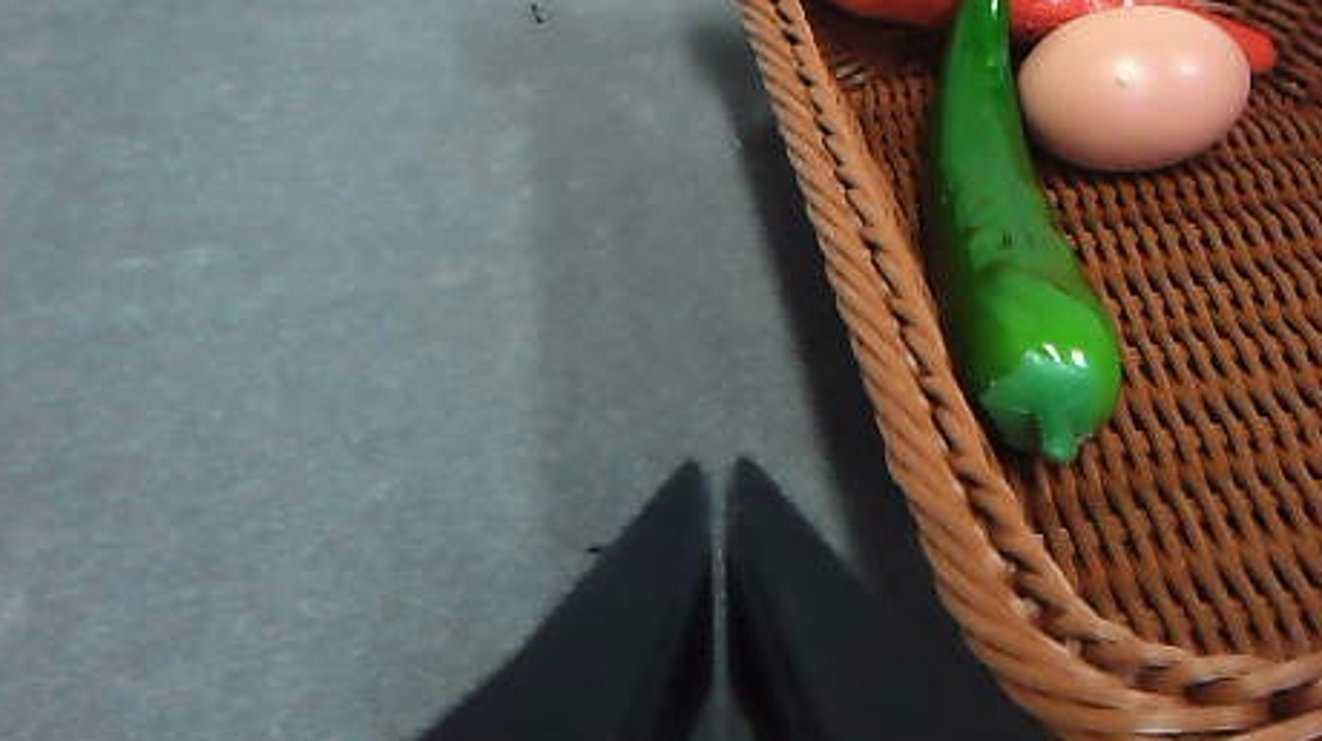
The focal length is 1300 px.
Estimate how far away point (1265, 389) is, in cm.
28.9
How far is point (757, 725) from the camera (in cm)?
10.6
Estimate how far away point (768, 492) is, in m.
0.113
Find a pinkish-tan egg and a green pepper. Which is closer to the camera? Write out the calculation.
Pinkish-tan egg: pixel (1136, 87), depth ≈ 33.5 cm
Green pepper: pixel (1033, 340), depth ≈ 25.0 cm
Depths: 25.0 < 33.5
Closer to the camera: green pepper
